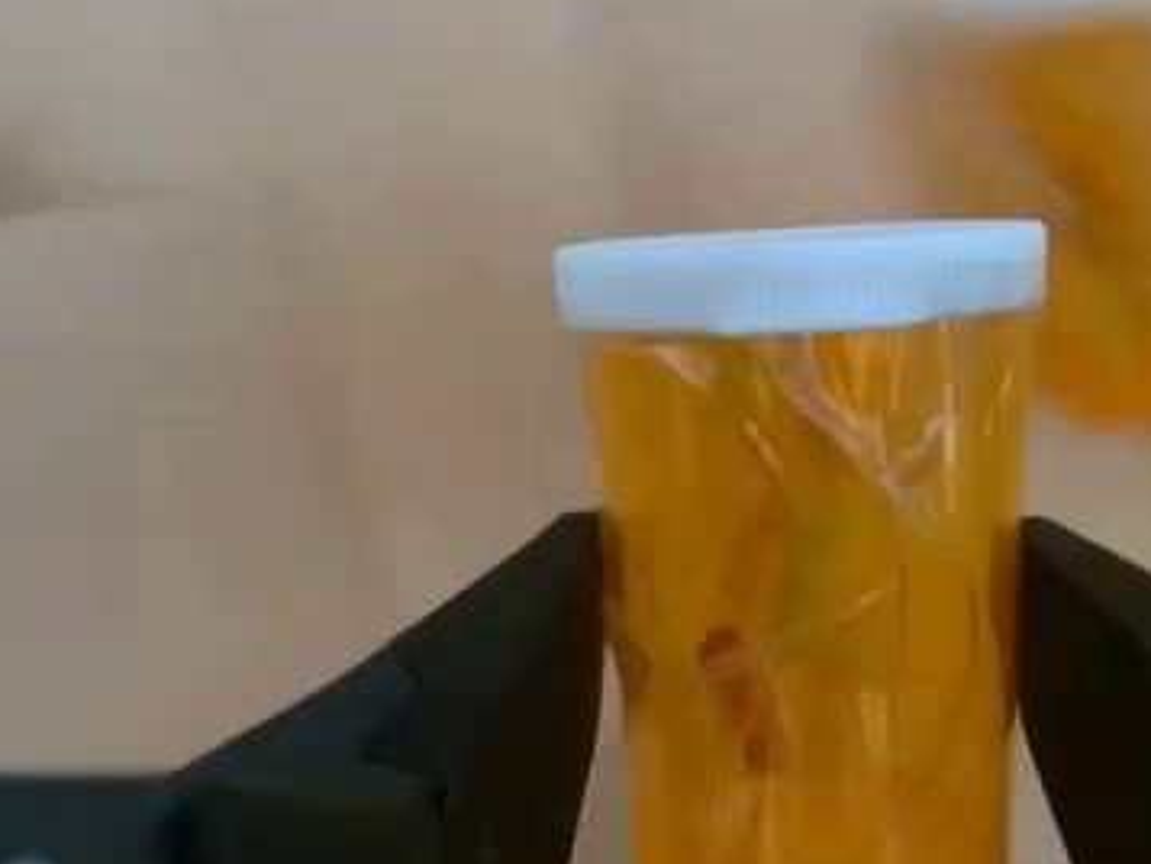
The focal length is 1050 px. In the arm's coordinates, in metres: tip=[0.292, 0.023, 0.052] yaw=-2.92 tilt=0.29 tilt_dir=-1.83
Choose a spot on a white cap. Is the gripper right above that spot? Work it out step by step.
White cap: pixel (804, 278)
Spot straight below the gripper: (804, 576)
Error right in the image ≈ -0.005 m
Error up in the image ≈ 0.031 m
Image right, in the arm's axes = (cos(yaw), sin(yaw)) = (cos(-2.92), sin(-2.92)) = (-0.976, -0.220)
Image up, in the arm's axes = (-sin(yaw), cos(yaw)) = (0.220, -0.976)
Move = error right × image right + error up × image up = -0.005 × (-0.976, -0.220) + 0.031 × (0.220, -0.976) = (0.012, -0.029) m
New position = tip + move = (0.292, 0.023) + (0.012, -0.029) = (0.304, -0.006) m
Distance to move = √(0.012² + (-0.029)²) = 0.031 m
Lined up (within 0.02 m)? 0.031 ≥ 0.02, so no
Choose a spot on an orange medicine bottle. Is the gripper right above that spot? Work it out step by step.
Orange medicine bottle: pixel (804, 623)
Spot straight below the gripper: (804, 576)
Error right in the image ≈ -0.004 m
Error up in the image ≈ 0.001 m
Image right, in the arm's axes = (cos(yaw), sin(yaw)) = (cos(-2.92), sin(-2.92)) = (-0.976, -0.220)
Image up, in the arm's axes = (-sin(yaw), cos(yaw)) = (0.220, -0.976)
Move = error right × image right + error up × image up = -0.004 × (-0.976, -0.220) + 0.001 × (0.220, -0.976) = (0.004, 0.000) m
New position = tip + move = (0.292, 0.023) + (0.004, 0.000) = (0.296, 0.023) m
Distance to move = √(0.004² + 0.000²) = 0.004 m
Lined up (within 0.02 m)? 0.004 < 0.02, so yes
